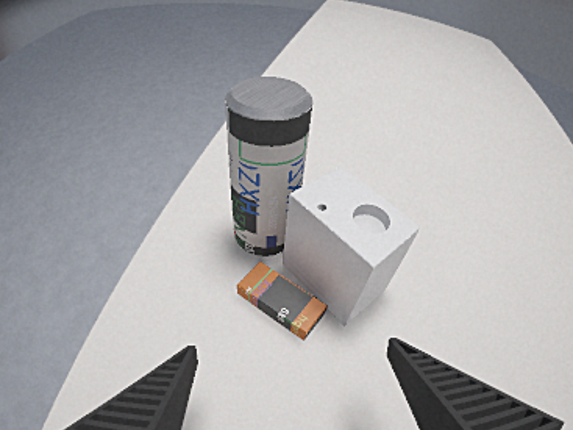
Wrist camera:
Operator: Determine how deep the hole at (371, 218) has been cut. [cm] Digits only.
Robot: 1
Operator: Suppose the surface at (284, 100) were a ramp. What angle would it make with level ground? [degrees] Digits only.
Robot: 2
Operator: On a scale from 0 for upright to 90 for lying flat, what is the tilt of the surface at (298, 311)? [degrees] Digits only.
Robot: 90
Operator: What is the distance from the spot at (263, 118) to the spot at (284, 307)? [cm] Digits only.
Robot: 13
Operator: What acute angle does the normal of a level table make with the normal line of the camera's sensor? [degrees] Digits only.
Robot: 43
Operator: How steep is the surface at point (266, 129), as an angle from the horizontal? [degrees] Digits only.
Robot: 90
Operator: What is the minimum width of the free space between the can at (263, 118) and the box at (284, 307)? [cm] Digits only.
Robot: 1
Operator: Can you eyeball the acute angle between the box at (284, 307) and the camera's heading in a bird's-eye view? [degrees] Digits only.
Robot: 58
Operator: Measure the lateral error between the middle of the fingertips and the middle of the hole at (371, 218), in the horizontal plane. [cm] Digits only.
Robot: 10
